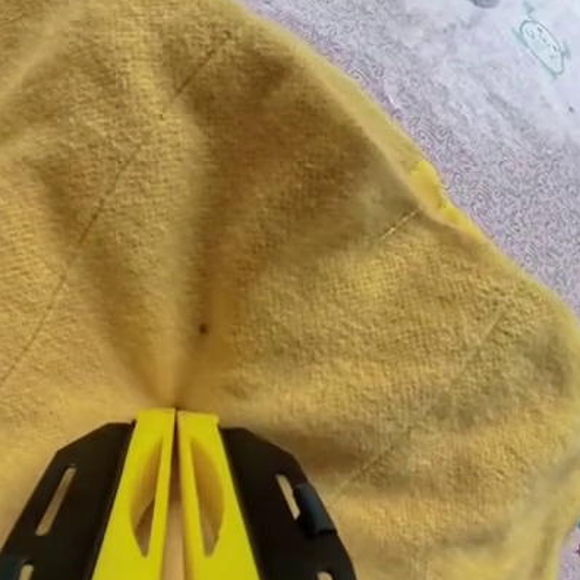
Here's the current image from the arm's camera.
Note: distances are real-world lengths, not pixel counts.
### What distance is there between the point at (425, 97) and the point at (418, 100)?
0.7 cm.

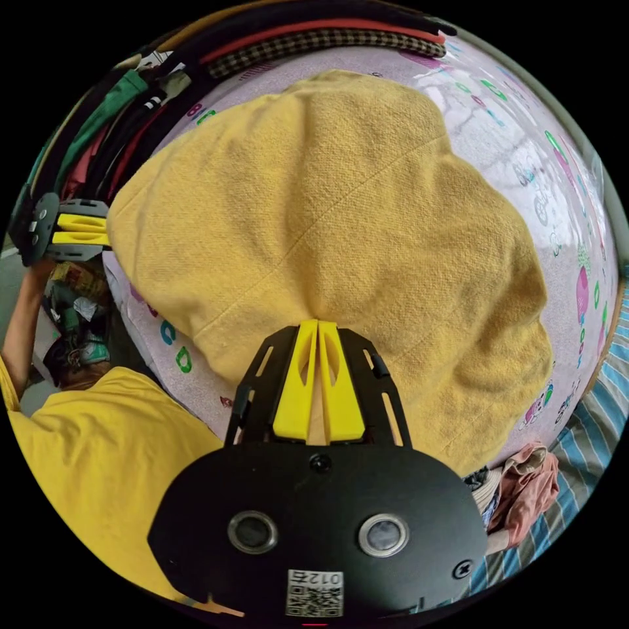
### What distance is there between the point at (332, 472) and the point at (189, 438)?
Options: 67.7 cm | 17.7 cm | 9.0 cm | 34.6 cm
34.6 cm

